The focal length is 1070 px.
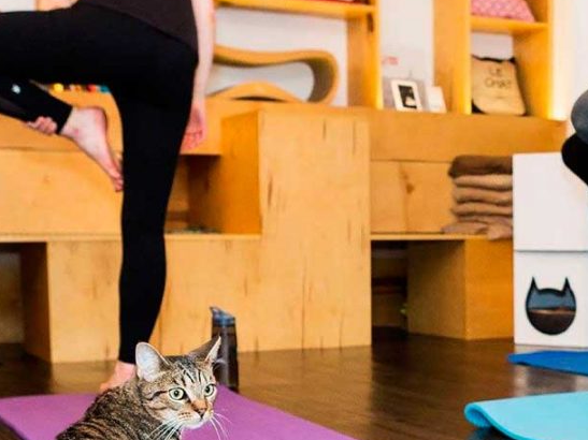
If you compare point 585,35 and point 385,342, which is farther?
point 585,35

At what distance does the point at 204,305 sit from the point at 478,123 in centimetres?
150

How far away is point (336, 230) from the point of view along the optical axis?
3.96 meters

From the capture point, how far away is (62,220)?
12.5 ft

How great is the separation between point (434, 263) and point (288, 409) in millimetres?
2005

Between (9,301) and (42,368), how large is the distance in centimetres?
96

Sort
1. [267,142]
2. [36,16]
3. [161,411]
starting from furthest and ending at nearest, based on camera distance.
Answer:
[267,142], [36,16], [161,411]

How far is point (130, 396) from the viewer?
4.33 ft

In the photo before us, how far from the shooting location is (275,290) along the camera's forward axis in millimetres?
3850

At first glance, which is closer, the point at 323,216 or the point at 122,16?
the point at 122,16

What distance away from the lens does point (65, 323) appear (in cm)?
358

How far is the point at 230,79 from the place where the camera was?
4525mm

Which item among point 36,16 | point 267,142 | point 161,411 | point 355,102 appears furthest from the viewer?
point 355,102

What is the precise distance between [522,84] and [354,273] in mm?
1582

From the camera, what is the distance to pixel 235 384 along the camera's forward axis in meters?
2.91

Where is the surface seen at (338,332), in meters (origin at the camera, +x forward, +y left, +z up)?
(3.93, -0.16, -0.41)

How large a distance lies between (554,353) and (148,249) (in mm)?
1517

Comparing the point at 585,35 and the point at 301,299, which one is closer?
the point at 301,299

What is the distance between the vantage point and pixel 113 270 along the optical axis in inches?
144

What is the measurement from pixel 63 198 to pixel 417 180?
1390 millimetres

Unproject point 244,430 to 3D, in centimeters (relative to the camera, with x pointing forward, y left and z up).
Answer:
(220, 10, -43)

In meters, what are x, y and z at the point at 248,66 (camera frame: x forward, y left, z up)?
(4.53, 0.18, 0.64)

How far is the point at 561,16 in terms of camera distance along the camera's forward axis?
4905mm
